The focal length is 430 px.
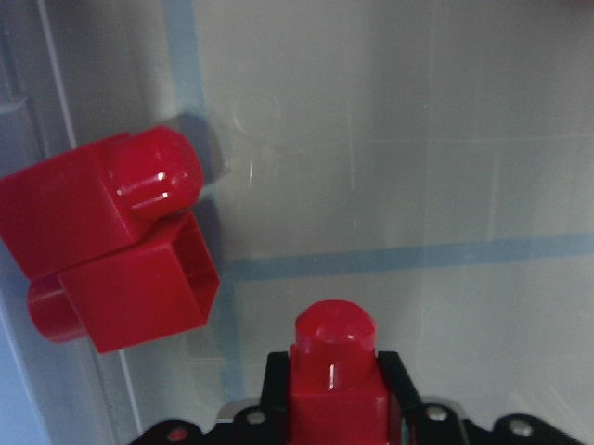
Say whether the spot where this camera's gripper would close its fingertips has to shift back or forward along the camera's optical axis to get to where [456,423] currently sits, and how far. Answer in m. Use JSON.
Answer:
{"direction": "back", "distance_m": 0.051}

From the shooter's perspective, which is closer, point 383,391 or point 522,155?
point 383,391

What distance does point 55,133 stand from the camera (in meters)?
0.15

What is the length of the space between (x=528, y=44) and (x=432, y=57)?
0.03 metres

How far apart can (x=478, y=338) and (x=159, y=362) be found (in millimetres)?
139

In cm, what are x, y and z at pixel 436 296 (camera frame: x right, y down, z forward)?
(5.7, 3.2, 18.2)

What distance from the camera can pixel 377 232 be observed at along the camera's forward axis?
0.559ft

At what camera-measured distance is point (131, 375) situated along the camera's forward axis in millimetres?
184

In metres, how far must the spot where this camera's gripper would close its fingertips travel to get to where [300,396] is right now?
0.03

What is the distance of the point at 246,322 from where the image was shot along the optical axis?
18.0 centimetres

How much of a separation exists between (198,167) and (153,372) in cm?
9.9

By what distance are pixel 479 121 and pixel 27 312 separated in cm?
17.3

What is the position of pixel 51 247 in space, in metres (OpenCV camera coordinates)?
(-0.074, 0.008, 0.128)

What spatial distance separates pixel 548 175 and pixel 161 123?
0.484 feet

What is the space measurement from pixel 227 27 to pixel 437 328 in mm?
146

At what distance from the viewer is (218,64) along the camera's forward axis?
0.15 metres

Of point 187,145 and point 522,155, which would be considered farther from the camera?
point 522,155

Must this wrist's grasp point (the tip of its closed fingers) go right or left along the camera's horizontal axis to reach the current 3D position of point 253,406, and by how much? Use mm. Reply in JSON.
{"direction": "left", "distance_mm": 25}

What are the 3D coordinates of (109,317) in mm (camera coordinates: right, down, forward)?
(-60, 30, 135)

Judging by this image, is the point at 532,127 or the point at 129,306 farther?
the point at 532,127

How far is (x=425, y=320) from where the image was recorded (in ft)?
0.61

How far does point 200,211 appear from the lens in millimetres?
163

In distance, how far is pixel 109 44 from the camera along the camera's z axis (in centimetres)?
14.3

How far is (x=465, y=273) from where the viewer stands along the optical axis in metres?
0.18

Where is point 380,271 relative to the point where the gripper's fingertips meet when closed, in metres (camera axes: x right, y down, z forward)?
(0.021, -0.038, 0.016)
